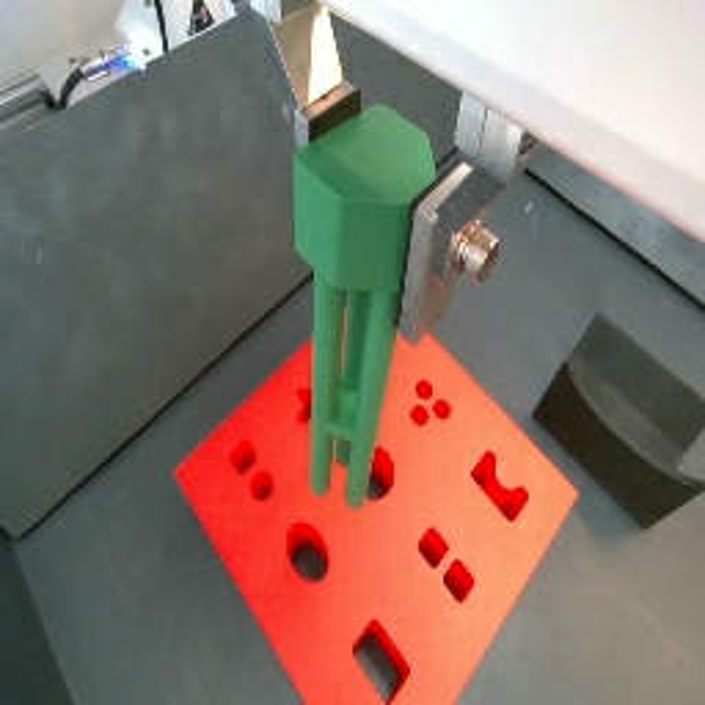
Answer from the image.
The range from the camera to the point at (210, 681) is 0.325 metres.
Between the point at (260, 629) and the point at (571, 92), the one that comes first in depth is the point at (571, 92).
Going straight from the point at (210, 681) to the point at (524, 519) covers 0.258 metres.
